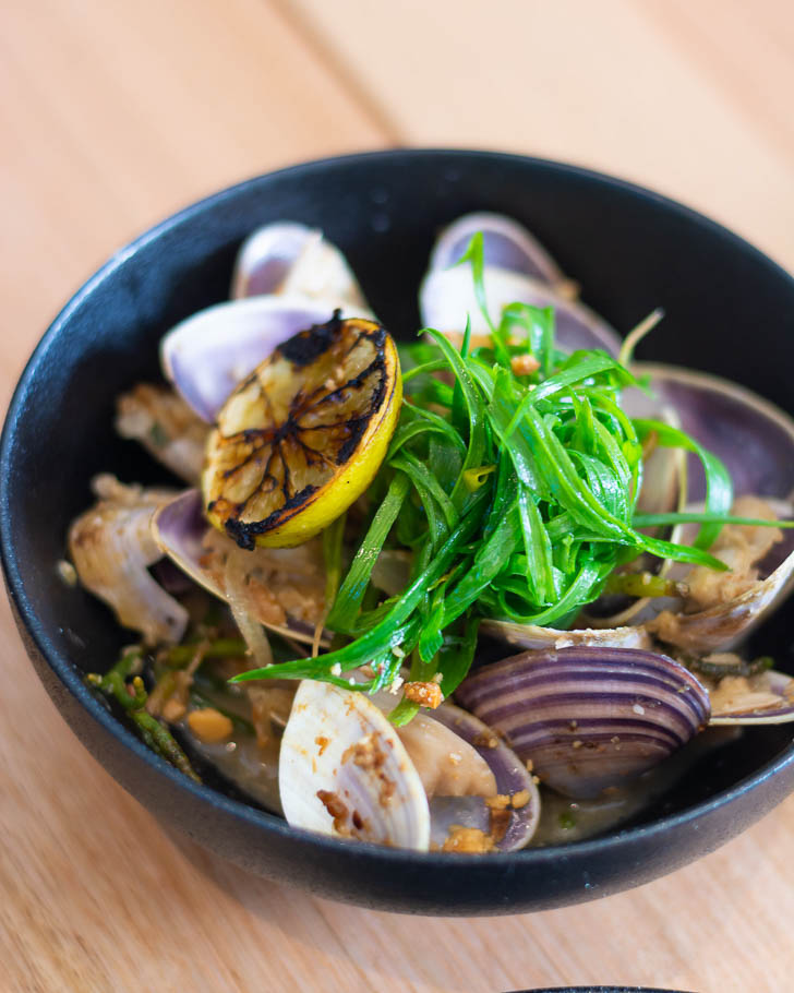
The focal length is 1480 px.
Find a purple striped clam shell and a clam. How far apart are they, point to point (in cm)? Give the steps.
Purple striped clam shell: at (589, 712), depth ≈ 29.2 cm
Clam: at (401, 775), depth ≈ 27.7 cm
Gap across the image ≈ 3.8 cm
Depth gap = 29.2 − 27.7 = 1.5 cm
Distance = √(gap across the image² + depth gap²) = √(3.8² + 1.5²) = 4.1 cm
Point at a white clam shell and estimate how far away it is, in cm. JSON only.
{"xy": [500, 294], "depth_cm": 37.0}
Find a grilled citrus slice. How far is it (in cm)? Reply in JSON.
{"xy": [302, 434], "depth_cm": 30.5}
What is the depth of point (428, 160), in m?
0.367
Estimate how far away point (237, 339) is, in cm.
34.7
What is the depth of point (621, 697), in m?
0.292
